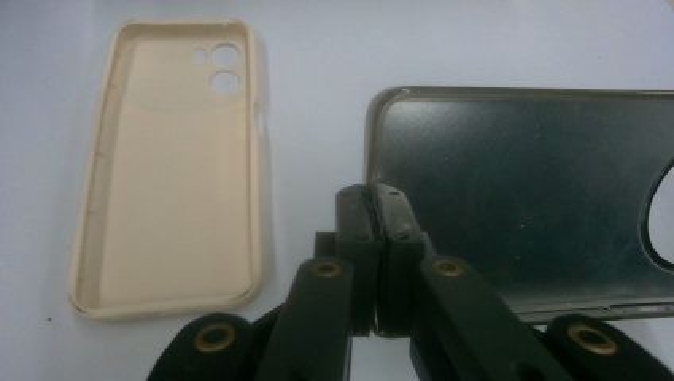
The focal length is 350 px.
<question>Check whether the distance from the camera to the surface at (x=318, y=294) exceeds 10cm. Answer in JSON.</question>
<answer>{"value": false}</answer>
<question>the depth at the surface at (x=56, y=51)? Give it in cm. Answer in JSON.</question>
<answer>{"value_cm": 20.0}</answer>
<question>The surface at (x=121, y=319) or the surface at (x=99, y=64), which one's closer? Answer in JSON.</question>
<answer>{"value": "surface at (x=121, y=319)"}</answer>
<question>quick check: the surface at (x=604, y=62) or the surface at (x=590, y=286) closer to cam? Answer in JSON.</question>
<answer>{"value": "surface at (x=590, y=286)"}</answer>
